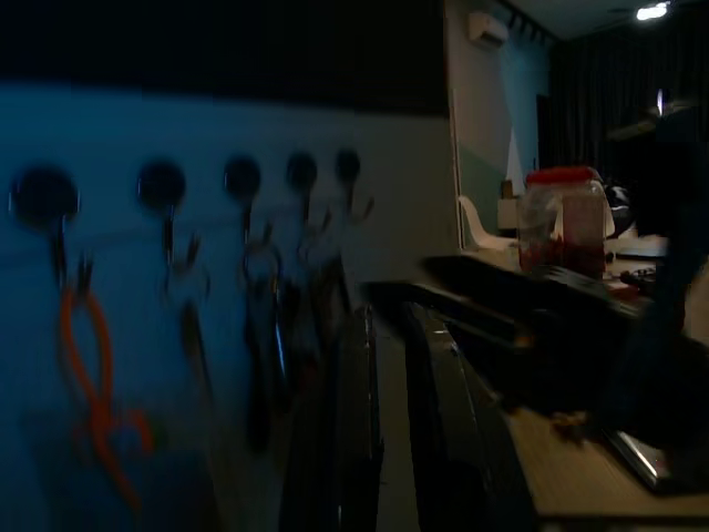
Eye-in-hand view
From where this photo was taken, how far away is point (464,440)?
0.069m

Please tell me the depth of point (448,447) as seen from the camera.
0.067m

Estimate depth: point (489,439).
0.070m

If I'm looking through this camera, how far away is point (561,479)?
0.388m

